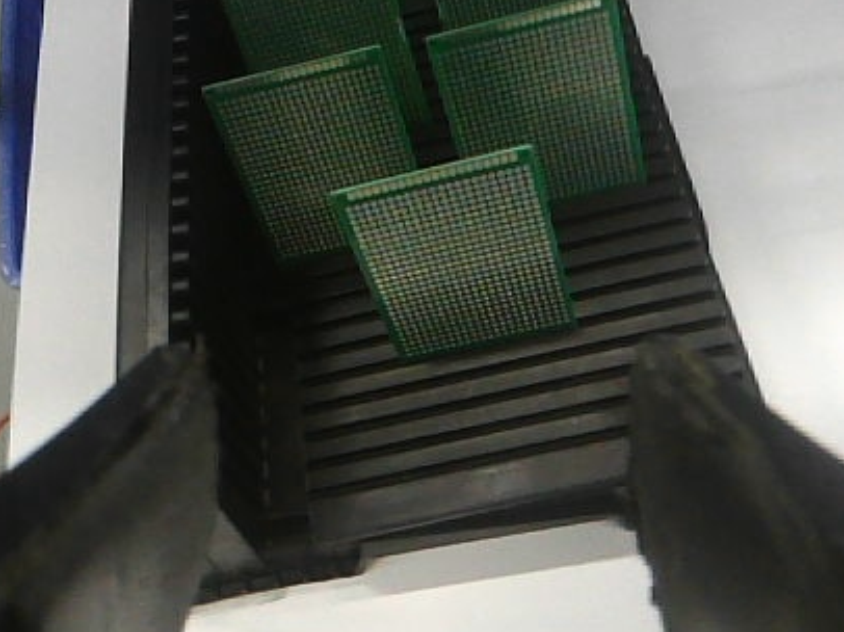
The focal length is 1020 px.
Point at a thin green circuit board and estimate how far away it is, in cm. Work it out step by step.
Location: (454, 242)
Edge pixels: (366, 278), (554, 234)
Size in the image = sqrt((554 - 366)^2 + (278 - 234)^2) = 193 px
True size: about 5.9 cm
Distance = focal length * true size / size in the image = 1020 * 5.9 / 193 = 31.2 cm
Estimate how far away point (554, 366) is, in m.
0.33
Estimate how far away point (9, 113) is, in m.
0.95
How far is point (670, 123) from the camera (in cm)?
38.0
